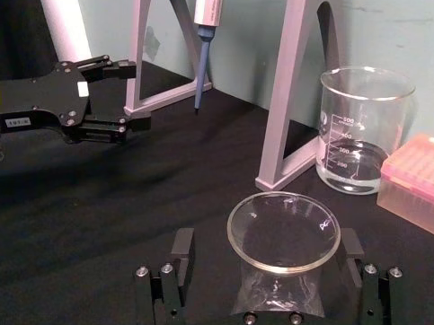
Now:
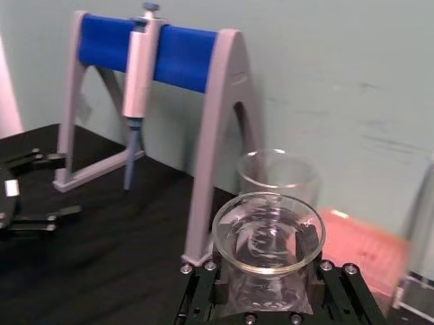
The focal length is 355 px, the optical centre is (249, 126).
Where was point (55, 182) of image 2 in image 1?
[125, 107]
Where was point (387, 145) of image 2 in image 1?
out of view
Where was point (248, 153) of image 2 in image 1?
[331, 71]
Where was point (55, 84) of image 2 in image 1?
[124, 20]
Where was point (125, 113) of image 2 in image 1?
[196, 21]
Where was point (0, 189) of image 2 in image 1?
[72, 90]
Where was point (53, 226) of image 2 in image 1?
[124, 128]
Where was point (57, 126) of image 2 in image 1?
hidden
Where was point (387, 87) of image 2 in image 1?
out of view
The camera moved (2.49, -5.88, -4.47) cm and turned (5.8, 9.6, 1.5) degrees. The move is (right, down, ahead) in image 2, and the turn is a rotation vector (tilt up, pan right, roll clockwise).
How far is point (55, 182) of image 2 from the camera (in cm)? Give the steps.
Match in image 1: (125, 107)
Lens distortion: small
Without the rotation = (125, 107) rotated by (-5.8, -9.6, -1.5) degrees = (53, 147)
Shift in y = 147 - 182 = -35 px
Pixels from centre = 147 - 126 = 21 px
Depth = (focal length * move down - pixels from centre * move ahead) / shift = (355 * (-5.88) - 21 * (-4.47)) / (-35) = (-2087.4 - (-93.87)) / (-35) = -1993.53 / (-35) = 57.0 cm
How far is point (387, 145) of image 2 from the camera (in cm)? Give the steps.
Match in image 1: out of view, so can't triangulate
Depth: about 40.4 cm
